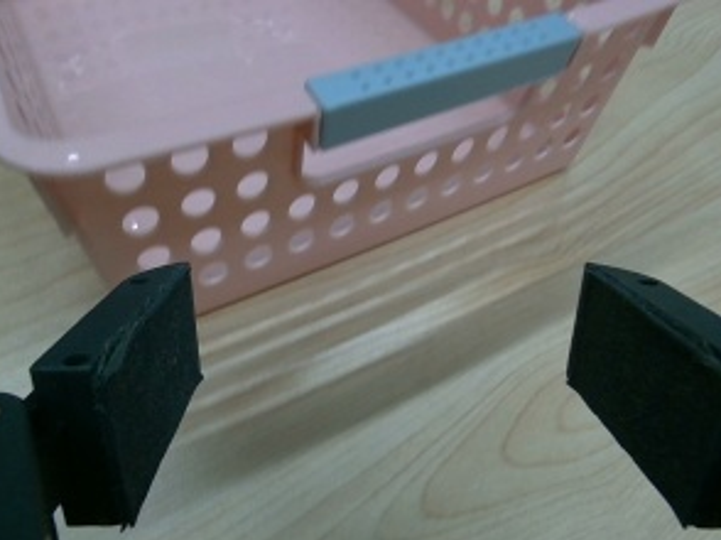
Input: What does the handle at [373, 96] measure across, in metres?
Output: Around 0.015 m.
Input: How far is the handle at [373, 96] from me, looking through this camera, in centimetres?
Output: Around 12.0 cm.
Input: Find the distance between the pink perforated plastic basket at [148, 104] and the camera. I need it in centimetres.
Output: Around 24.2 cm.
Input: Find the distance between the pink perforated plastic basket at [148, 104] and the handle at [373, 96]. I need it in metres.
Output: Around 0.160 m.
